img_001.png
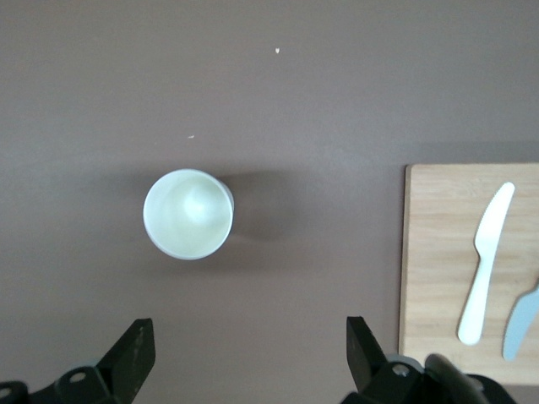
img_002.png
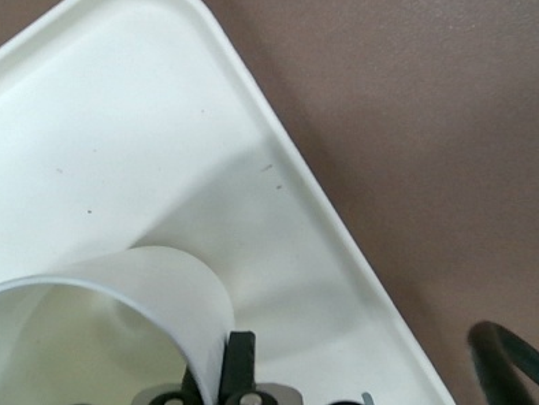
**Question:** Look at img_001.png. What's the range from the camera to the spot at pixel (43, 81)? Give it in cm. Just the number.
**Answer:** 34.9

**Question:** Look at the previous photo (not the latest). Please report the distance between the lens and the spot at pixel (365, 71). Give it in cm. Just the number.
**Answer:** 33.5

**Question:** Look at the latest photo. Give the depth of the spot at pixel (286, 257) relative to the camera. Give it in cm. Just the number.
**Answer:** 19.6

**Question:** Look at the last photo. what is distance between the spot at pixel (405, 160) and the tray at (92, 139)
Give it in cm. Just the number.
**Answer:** 11.4

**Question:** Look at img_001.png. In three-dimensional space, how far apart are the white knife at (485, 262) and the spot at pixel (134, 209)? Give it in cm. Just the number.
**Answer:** 37.5

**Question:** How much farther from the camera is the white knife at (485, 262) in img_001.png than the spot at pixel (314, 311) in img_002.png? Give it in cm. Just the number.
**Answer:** 13.3

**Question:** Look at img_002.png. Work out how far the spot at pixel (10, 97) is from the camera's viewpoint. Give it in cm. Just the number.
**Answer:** 19.2

